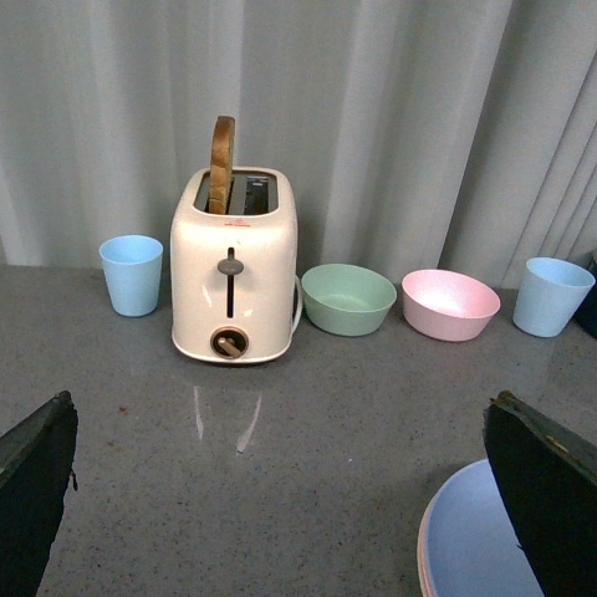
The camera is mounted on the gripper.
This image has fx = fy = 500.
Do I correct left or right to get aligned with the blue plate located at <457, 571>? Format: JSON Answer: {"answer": "right"}
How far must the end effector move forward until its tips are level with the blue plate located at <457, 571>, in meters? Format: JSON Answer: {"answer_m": 0.130}
